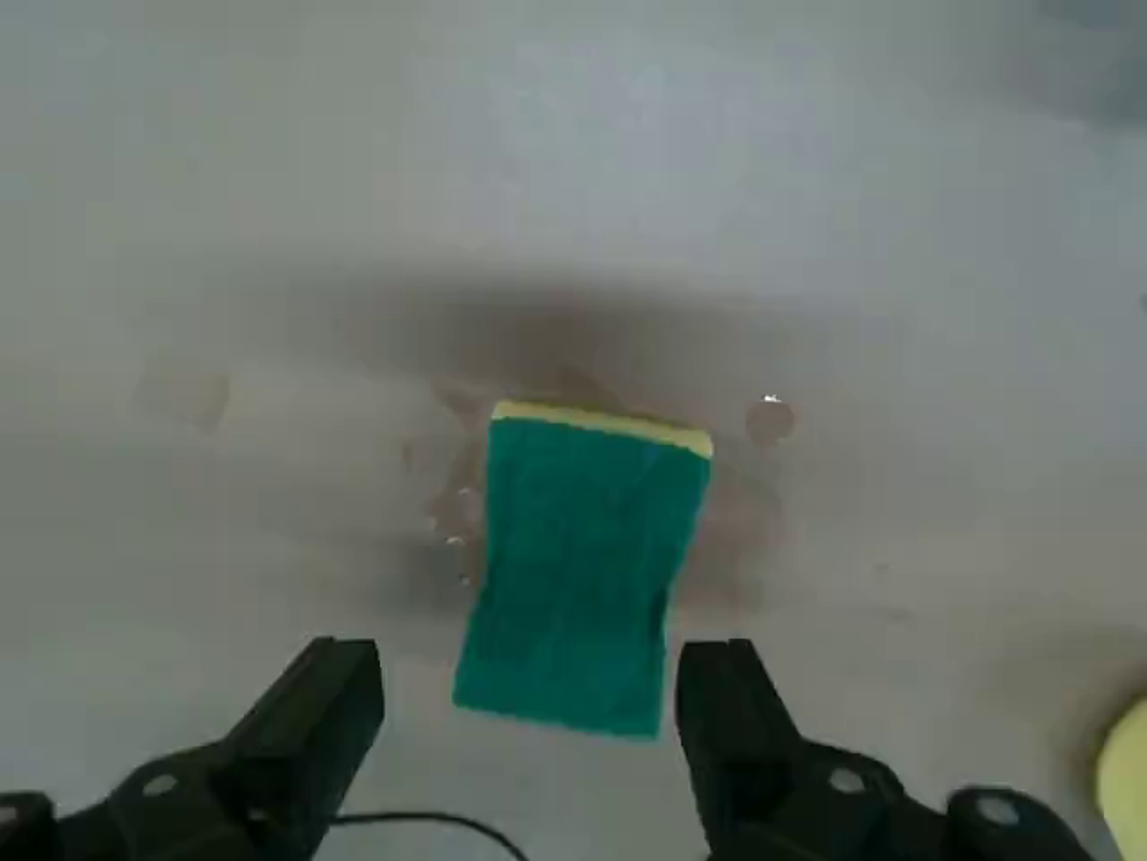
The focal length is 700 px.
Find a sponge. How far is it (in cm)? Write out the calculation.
Location: (595, 494)
Edge pixels: (488, 555), (670, 583)
Span in pixels = √((670 − 488)² + (583 − 555)²) = 184 px
True span ≈ 5.8 cm
Distance from the camera = focal length × true span / span in pixels = 700 × 5.8 / 184 = 22.1 cm
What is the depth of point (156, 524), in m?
0.246
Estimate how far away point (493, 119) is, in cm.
20.3
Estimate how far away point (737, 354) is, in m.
0.223
